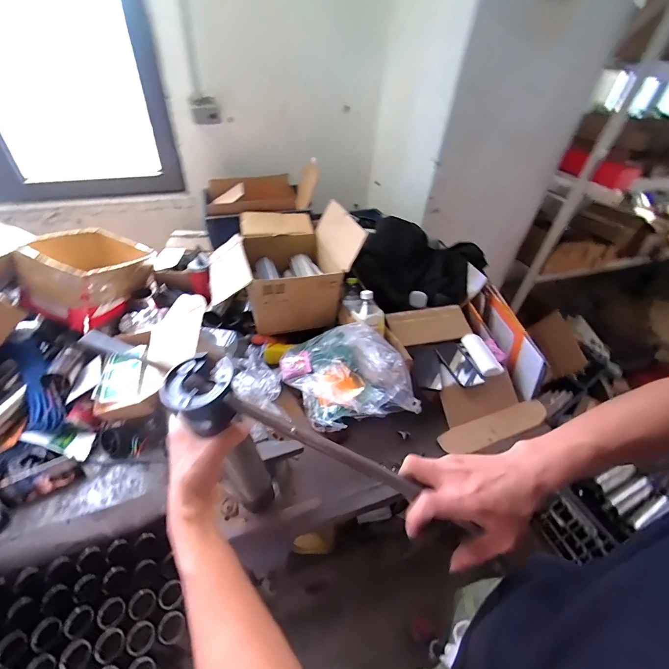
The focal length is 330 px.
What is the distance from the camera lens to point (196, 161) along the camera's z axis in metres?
1.387

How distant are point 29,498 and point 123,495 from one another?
228mm

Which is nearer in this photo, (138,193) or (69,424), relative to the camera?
(69,424)

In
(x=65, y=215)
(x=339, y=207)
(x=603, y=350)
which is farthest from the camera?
(x=603, y=350)

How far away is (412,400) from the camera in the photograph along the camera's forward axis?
2.971 ft

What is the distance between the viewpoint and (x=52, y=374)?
93.7cm

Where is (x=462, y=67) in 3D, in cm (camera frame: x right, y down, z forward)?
(43.5, -91.0, 113.4)

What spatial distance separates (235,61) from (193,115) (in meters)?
0.636

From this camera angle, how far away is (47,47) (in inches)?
45.56

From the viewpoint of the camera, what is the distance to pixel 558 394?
6.999 feet

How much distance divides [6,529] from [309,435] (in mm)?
939

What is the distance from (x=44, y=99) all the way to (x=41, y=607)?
168.5 centimetres

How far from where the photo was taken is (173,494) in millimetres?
364

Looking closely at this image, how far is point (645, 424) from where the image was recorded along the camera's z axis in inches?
14.64

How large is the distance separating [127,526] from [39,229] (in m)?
1.206

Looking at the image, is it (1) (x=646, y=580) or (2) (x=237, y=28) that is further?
(2) (x=237, y=28)

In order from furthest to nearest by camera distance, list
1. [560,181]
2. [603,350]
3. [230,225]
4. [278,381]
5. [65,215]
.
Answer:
[603,350] > [560,181] > [65,215] > [230,225] > [278,381]

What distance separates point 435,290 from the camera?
3.778 feet

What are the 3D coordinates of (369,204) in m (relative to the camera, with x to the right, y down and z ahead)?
(0.208, -0.783, 2.001)

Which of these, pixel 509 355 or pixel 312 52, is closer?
pixel 509 355

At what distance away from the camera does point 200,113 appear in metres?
1.221

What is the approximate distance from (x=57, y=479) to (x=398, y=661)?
1.221 meters

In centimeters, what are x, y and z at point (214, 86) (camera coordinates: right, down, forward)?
(-61.9, -128.2, 171.6)
